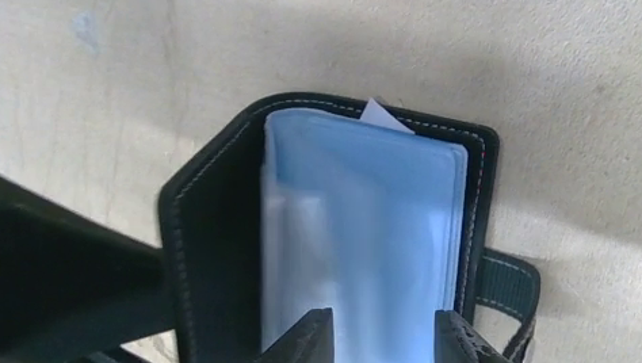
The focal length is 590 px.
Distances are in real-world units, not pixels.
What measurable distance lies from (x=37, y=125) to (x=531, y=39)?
0.816ft

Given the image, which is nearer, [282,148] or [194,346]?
[194,346]

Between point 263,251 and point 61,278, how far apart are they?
0.203 feet

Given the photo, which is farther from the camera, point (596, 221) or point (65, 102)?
point (65, 102)

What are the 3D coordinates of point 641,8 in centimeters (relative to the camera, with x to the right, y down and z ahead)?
(7.9, -4.3, 13.9)

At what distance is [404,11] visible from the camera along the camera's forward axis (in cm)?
17.6

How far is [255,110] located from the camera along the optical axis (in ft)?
0.660

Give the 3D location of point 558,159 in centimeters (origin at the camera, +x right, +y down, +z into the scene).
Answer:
(6.8, -0.7, 16.3)

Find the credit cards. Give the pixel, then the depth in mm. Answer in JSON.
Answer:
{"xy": [366, 232], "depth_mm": 192}

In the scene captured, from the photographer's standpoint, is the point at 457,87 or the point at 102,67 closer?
the point at 457,87

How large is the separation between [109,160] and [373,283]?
0.152 meters

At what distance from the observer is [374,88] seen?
0.191 metres

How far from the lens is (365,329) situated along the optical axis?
8.07 inches

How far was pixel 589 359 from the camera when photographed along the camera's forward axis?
0.585 ft

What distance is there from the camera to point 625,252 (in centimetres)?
16.1

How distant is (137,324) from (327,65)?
100 mm

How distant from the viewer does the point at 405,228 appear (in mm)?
185

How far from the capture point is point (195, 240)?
0.541 feet
